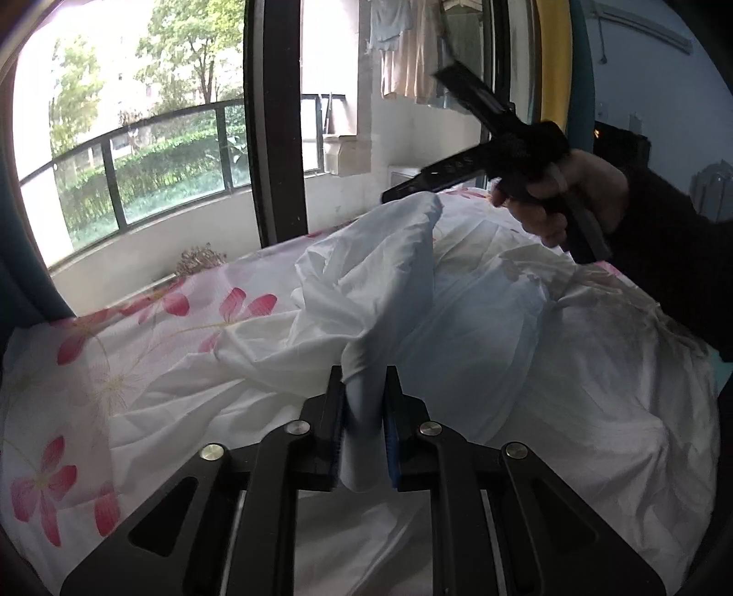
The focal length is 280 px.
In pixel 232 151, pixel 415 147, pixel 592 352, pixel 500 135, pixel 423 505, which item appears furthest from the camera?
pixel 415 147

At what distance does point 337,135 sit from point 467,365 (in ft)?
6.792

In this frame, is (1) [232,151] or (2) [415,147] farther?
(2) [415,147]

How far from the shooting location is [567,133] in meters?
0.674

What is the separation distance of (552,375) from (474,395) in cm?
8.2

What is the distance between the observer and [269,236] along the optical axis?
0.465 m

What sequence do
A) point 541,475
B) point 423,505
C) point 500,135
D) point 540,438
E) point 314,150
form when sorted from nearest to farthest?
point 541,475 < point 423,505 < point 540,438 < point 500,135 < point 314,150

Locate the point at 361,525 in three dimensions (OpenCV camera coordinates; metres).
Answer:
(-0.001, 0.115, 0.110)

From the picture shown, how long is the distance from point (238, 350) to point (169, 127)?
173.6 centimetres

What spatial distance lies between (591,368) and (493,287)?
0.123 meters

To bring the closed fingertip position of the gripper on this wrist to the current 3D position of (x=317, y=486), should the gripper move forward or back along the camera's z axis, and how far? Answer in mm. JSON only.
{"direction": "back", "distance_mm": 67}

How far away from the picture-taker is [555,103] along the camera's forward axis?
0.596 metres

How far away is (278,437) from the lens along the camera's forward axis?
0.234 ft

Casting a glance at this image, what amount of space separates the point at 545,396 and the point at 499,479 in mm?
148

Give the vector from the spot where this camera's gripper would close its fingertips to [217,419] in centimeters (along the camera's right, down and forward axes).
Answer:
(-9.7, 4.5, 2.8)

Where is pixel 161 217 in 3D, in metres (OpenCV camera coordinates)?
(-1.181, -0.483, 1.301)

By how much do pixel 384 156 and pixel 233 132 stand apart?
3.954 ft

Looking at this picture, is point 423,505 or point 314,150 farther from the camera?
point 314,150

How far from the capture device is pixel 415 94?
42.27 inches

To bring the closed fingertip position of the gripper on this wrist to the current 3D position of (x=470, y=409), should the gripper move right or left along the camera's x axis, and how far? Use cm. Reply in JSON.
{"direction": "right", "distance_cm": 6.7}

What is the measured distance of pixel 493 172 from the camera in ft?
0.600

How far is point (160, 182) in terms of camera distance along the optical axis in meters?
1.256

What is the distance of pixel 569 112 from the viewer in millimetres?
612

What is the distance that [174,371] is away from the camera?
0.615 ft

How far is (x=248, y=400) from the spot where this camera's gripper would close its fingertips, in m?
0.096

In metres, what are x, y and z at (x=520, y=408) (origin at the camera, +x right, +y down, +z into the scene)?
(0.108, 0.074, 0.162)

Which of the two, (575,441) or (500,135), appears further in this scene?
(500,135)
